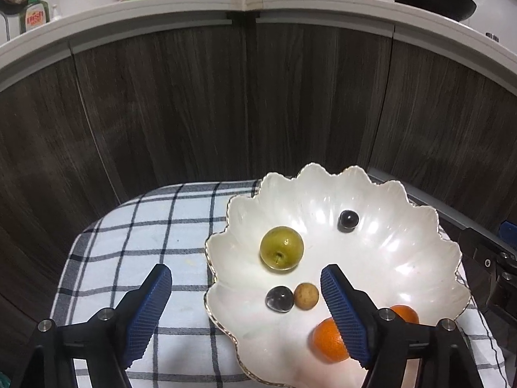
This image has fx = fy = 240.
Which side of the frame should the arm head for if it wants to avoid the white bowl at (396, 256): left or right?
Answer:
left
If air were blown at the white bowl at (396, 256) from the outside inward toward the photo's middle, which way would the white bowl at (396, 256) be pushed, left or right?
Answer:
left
